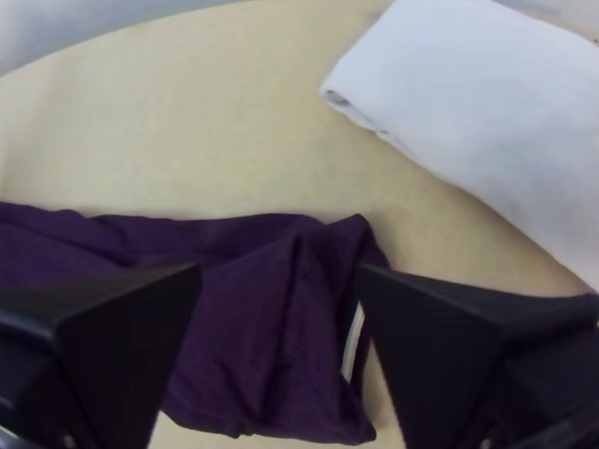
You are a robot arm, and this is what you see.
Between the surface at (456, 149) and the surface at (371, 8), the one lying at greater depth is the surface at (371, 8).
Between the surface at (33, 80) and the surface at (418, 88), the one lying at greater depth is the surface at (33, 80).
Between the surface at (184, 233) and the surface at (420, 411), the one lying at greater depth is the surface at (184, 233).
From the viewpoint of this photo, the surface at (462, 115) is 18 cm away.
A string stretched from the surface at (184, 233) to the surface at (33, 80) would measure 47 cm.
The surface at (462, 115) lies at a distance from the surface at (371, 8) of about 18 cm.
